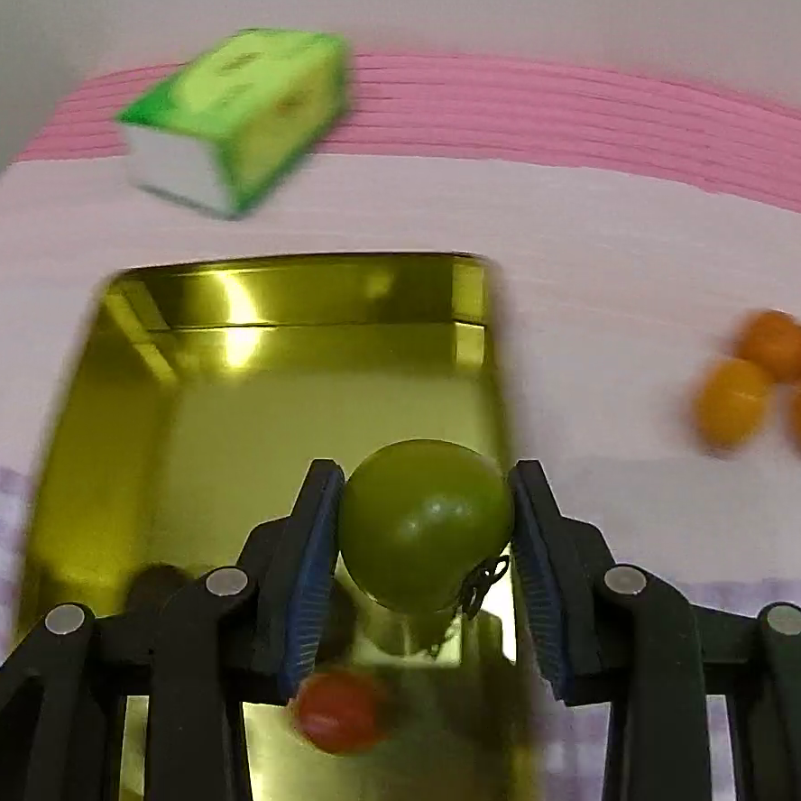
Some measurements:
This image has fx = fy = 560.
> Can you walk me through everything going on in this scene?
A black two-fingered gripper holds a shiny green, tomato-like fruit over a gold-coloured metal tray that has a small red fruit in it. The tray sits on a pale cloth with a pink ribbed band, with a green and yellow box behind it. A few orange fruits lie off to the right.
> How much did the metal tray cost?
Can't tell from the photo.
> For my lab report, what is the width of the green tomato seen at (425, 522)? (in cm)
3.3 cm
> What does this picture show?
A black gripper is holding a round green fruit above a shiny gold tray on a pale cloth, with orange fruits and a green and yellow box nearby.
